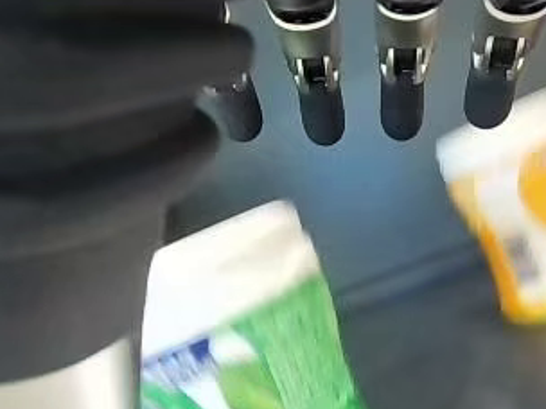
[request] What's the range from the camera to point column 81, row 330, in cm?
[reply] 7.1
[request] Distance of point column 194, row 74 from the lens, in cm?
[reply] 6.4
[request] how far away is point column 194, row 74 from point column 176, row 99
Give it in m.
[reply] 0.003
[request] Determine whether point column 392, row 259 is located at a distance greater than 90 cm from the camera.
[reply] No.
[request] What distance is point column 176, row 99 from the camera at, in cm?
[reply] 6.4
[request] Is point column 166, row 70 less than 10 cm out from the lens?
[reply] Yes.
